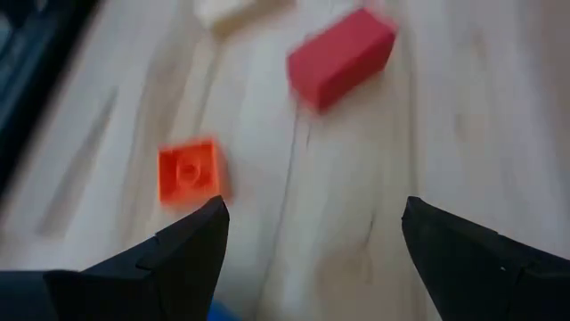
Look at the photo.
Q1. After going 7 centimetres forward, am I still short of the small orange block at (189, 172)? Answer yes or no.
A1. No

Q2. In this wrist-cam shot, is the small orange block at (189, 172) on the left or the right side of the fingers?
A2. left

